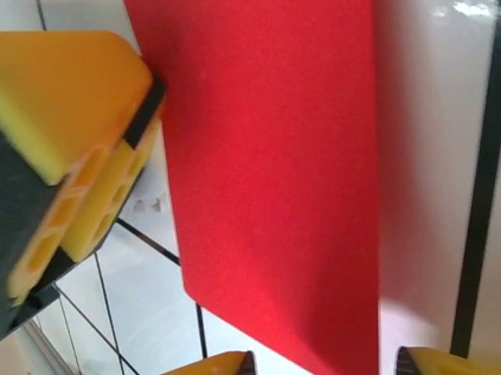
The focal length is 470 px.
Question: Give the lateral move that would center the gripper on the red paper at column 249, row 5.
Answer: 1.6 centimeters to the left

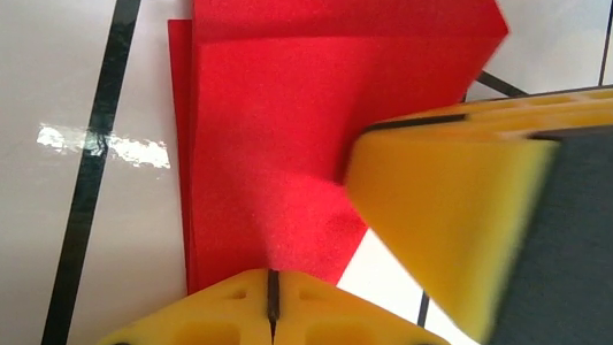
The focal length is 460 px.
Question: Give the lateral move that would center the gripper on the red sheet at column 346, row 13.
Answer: 1.6 centimeters to the right

